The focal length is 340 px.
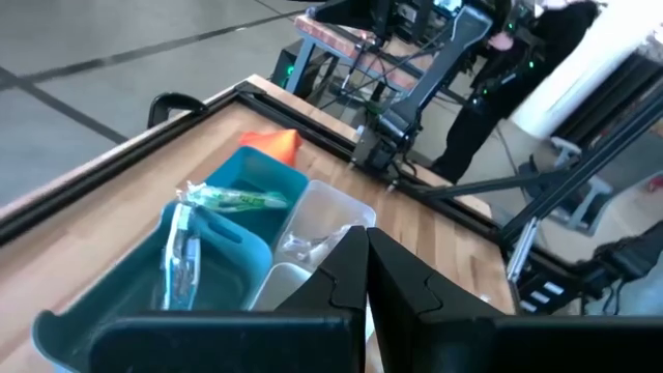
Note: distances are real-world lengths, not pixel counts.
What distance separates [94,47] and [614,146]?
2792mm

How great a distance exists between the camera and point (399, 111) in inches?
28.38

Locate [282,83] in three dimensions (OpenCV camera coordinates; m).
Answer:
(-0.342, -0.708, 2.241)

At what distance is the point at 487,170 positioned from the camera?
3.605m

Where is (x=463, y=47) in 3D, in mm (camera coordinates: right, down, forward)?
(241, -263, 616)

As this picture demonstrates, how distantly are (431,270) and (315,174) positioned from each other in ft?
2.097

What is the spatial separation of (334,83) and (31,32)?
203.4cm

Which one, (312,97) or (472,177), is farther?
(472,177)

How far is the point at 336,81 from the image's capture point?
9.575ft

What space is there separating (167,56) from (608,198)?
3.208 m

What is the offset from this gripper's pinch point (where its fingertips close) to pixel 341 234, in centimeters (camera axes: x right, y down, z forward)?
(0.3, 5.7, 45.1)

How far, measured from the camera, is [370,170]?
31.00 inches

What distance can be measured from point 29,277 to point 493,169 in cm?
397.0

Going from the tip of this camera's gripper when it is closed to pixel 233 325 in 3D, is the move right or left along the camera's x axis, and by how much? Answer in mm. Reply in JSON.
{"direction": "left", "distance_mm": 20}

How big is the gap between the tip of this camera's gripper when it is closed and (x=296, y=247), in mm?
344

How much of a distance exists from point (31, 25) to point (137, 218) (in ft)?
8.381

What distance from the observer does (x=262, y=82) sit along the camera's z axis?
889 mm

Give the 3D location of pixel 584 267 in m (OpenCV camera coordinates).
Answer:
(0.624, 0.195, 0.824)

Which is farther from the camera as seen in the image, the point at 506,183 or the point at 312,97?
the point at 312,97

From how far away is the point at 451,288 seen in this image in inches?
2.62

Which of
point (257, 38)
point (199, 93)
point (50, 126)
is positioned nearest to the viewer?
point (50, 126)

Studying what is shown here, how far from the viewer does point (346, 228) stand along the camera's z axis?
585 millimetres

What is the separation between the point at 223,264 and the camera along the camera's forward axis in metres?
0.439

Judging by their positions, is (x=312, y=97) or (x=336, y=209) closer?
(x=336, y=209)

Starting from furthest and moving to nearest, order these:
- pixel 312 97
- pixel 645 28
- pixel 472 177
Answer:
pixel 645 28 > pixel 472 177 > pixel 312 97

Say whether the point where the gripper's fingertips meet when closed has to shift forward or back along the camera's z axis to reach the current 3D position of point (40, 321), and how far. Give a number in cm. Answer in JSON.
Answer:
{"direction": "forward", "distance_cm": 15.0}

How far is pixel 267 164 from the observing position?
0.573 meters
